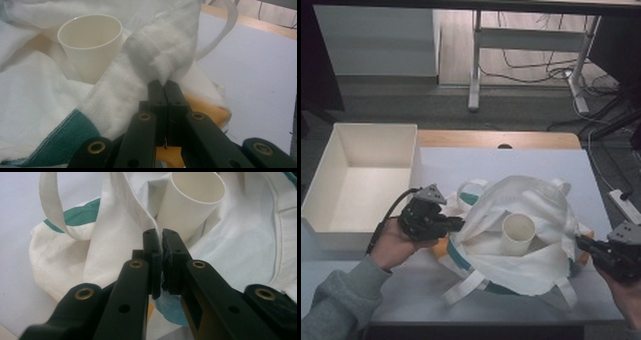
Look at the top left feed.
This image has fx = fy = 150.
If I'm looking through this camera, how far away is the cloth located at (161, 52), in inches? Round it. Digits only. 4
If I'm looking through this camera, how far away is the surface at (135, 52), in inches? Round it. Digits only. 4
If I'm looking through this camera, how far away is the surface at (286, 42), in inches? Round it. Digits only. 13
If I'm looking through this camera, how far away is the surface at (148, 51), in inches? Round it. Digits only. 4
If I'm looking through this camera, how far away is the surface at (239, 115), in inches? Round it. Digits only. 9
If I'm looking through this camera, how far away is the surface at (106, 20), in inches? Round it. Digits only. 8
